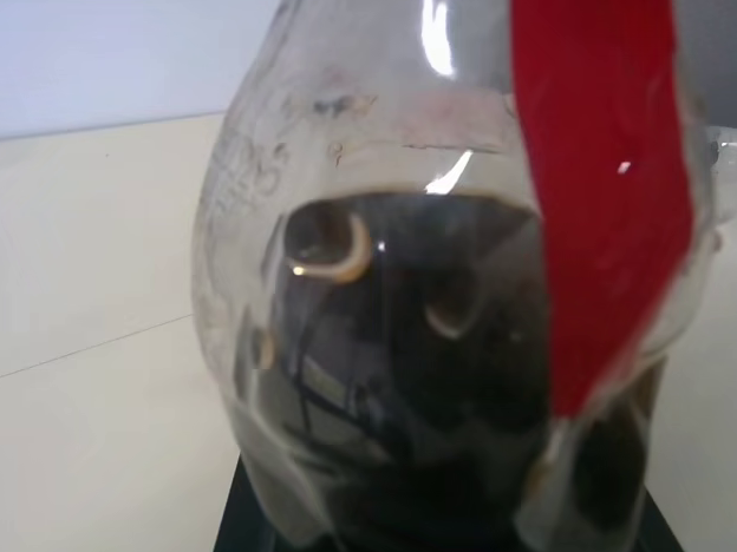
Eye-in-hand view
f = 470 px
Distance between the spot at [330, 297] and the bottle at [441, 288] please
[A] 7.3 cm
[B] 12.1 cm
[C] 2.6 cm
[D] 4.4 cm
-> D
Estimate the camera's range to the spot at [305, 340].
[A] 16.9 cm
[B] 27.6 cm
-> A
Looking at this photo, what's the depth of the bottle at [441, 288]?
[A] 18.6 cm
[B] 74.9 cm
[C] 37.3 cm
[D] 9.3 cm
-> A
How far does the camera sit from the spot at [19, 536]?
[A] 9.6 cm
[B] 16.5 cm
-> B
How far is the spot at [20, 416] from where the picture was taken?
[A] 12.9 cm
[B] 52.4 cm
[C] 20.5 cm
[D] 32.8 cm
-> C
